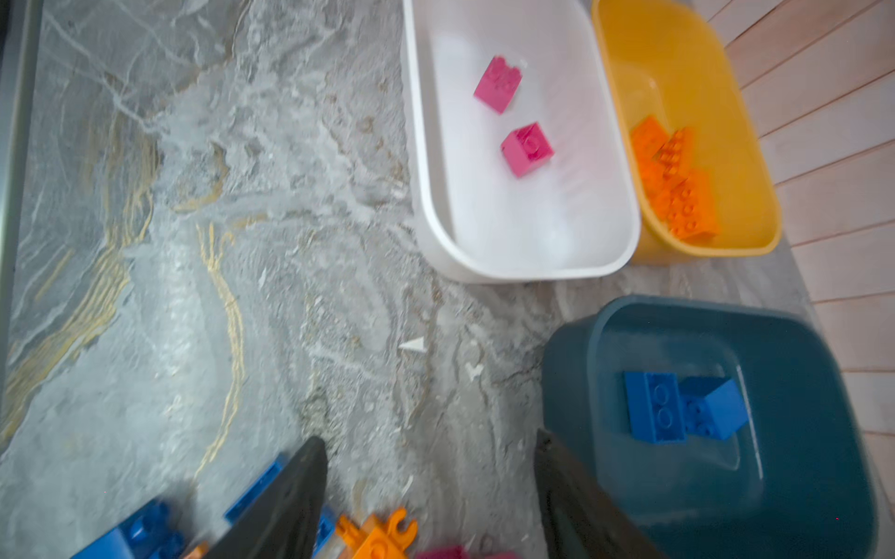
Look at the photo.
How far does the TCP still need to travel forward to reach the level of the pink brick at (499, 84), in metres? 0.256 metres
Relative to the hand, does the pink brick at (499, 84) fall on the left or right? right
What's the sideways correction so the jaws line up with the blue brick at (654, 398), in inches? 7.1 inches to the right
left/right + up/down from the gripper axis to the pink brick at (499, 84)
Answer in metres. 0.069 metres to the right and 0.104 metres up
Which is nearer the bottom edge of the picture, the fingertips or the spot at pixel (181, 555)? the spot at pixel (181, 555)
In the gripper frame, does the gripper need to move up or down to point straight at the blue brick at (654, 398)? down
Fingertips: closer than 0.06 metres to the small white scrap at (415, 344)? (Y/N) N
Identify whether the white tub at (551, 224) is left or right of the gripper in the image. right
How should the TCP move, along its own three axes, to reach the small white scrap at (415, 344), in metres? 0.005 metres to the left, 0.056 metres down and 0.118 metres forward
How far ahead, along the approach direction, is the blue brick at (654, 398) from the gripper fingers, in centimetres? 11.3 centimetres
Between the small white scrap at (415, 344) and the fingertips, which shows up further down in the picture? the fingertips
